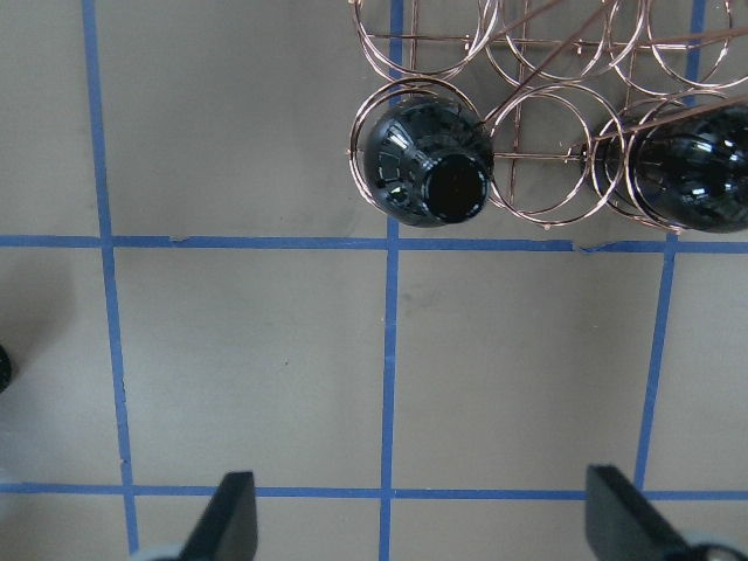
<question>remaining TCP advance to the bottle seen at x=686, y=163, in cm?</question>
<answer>Approximately 14.1 cm.</answer>
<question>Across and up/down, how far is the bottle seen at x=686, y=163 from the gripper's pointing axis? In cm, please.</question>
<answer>It's 15.5 cm to the right and 11.0 cm up.</answer>
